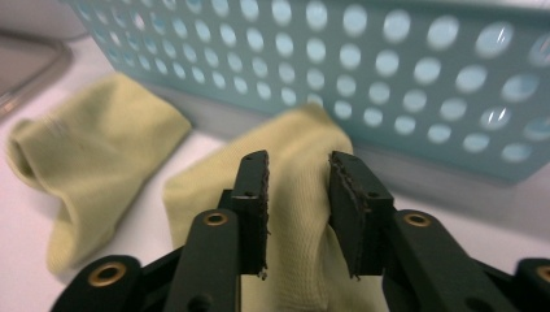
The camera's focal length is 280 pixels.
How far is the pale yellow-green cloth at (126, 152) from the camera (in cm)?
14.1
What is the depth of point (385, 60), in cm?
11.1
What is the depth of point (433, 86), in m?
0.11
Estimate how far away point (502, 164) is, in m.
0.12
